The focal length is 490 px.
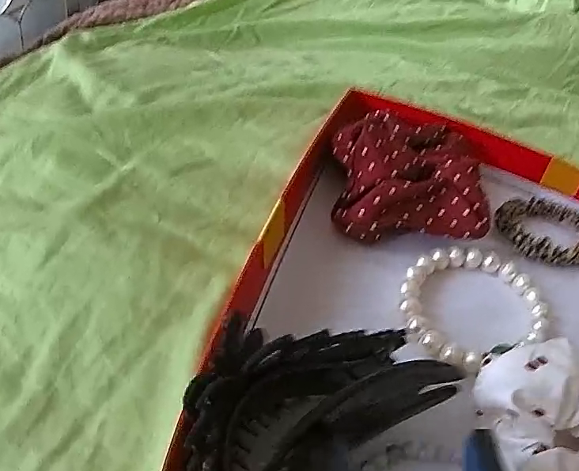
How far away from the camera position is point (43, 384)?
0.510 ft

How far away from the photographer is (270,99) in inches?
11.59

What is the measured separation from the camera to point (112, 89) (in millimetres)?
294

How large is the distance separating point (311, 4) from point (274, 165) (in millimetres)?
276

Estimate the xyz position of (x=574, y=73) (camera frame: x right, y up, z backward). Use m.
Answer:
(0.271, 0.176, -0.410)

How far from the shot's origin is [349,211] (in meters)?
0.211

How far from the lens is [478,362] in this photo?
16.6cm

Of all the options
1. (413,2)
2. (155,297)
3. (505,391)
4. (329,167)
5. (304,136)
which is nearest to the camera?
(505,391)

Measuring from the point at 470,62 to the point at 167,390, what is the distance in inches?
14.93

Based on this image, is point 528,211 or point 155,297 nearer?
point 155,297

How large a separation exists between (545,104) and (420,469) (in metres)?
0.356

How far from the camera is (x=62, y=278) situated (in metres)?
0.187

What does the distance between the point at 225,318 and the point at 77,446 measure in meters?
0.068

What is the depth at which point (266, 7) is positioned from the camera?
0.439m

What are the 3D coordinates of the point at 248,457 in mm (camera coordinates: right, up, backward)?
(-12, -55, -114)

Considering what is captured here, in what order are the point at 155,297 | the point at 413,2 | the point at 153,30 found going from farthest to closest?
the point at 413,2 → the point at 153,30 → the point at 155,297

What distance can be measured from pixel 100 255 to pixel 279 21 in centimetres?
30.6

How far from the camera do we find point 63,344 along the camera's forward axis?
16.7 centimetres

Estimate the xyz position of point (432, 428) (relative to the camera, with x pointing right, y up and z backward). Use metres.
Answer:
(0.048, -0.066, -0.153)

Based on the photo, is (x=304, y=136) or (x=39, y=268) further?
(x=304, y=136)

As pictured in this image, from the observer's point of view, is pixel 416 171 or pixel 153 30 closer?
pixel 416 171

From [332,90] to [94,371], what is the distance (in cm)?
23.8

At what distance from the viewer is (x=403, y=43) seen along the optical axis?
40.8cm
